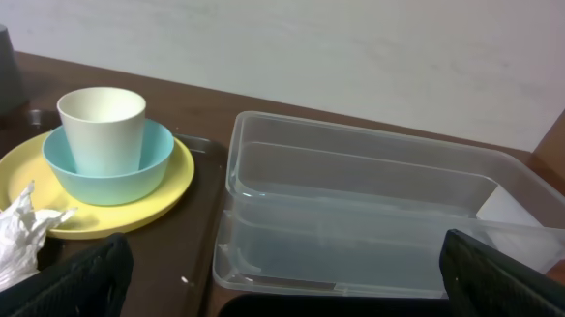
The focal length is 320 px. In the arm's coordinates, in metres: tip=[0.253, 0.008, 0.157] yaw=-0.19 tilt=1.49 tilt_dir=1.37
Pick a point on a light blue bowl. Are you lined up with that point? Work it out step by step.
Light blue bowl: pixel (118, 189)
Where the gripper would land if lowered straight down: below the image
Offset right in the image ~ -0.133 m
Offset up in the image ~ 0.168 m
Image right, in the arm's axes = (cos(yaw), sin(yaw)) = (cos(-0.19), sin(-0.19)) = (0.982, -0.189)
Image up, in the arm's axes = (-sin(yaw), cos(yaw)) = (0.189, 0.982)
Move = offset right * image right + offset up * image up = -0.133 * (0.982, -0.189) + 0.168 * (0.189, 0.982) = (-0.099, 0.190) m
New position = tip + move = (0.253, 0.008) + (-0.099, 0.190) = (0.154, 0.198) m
Distance to move = sqrt((-0.099)**2 + 0.190**2) = 0.214 m
Lined up (within 0.02 m)? 0.214 >= 0.02, so no
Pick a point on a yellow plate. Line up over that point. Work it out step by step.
Yellow plate: pixel (96, 221)
Where the gripper would land if lowered straight down: below the image
Offset right in the image ~ -0.147 m
Offset up in the image ~ 0.149 m
Image right, in the arm's axes = (cos(yaw), sin(yaw)) = (cos(-0.19), sin(-0.19)) = (0.982, -0.189)
Image up, in the arm's axes = (-sin(yaw), cos(yaw)) = (0.189, 0.982)
Move = offset right * image right + offset up * image up = -0.147 * (0.982, -0.189) + 0.149 * (0.189, 0.982) = (-0.116, 0.174) m
New position = tip + move = (0.253, 0.008) + (-0.116, 0.174) = (0.137, 0.182) m
Distance to move = sqrt((-0.116)**2 + 0.174**2) = 0.209 m
Lined up to begin with (within 0.02 m)? 0.209 >= 0.02, so no
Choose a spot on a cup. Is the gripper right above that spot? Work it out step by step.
Cup: pixel (101, 110)
Where the gripper would land if lowered straight down: below the image
Offset right in the image ~ -0.172 m
Offset up in the image ~ 0.226 m
Image right, in the arm's axes = (cos(yaw), sin(yaw)) = (cos(-0.19), sin(-0.19)) = (0.982, -0.189)
Image up, in the arm's axes = (-sin(yaw), cos(yaw)) = (0.189, 0.982)
Move = offset right * image right + offset up * image up = -0.172 * (0.982, -0.189) + 0.226 * (0.189, 0.982) = (-0.126, 0.254) m
New position = tip + move = (0.253, 0.008) + (-0.126, 0.254) = (0.127, 0.262) m
Distance to move = sqrt((-0.126)**2 + 0.254**2) = 0.284 m
Lined up (within 0.02 m)? 0.284 >= 0.02, so no
